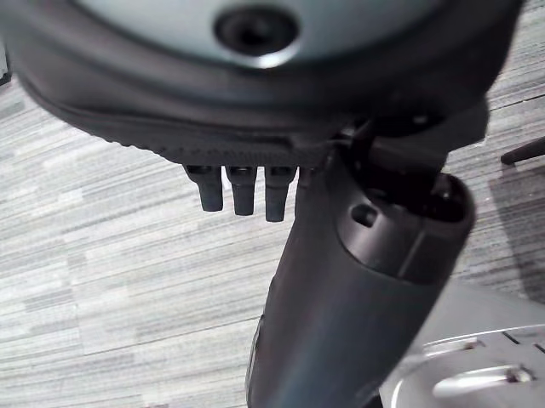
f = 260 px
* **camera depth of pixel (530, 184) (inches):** 19.6
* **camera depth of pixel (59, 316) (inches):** 28.2
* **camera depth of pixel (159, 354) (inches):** 25.9
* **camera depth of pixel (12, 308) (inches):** 29.4
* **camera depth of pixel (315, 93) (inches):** 1.9
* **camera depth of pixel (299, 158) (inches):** 3.0
